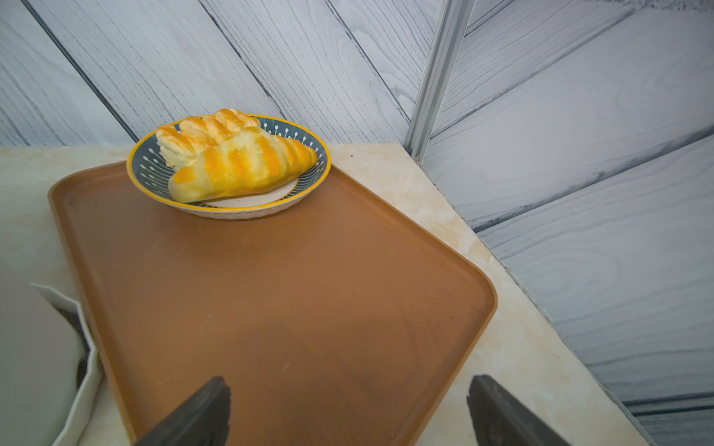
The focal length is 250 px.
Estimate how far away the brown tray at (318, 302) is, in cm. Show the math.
Real span ≈ 32.0 cm
Opposite edges: (83, 301), (494, 311)
Span in the image = √((494 - 83)² + (311 - 301)²) = 411 px
Distance from the camera = focal length × real span / span in the image = 250 × 32.0 / 411 = 19.5 cm
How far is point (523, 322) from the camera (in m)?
0.225
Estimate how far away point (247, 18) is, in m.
0.297
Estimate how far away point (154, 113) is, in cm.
32.6
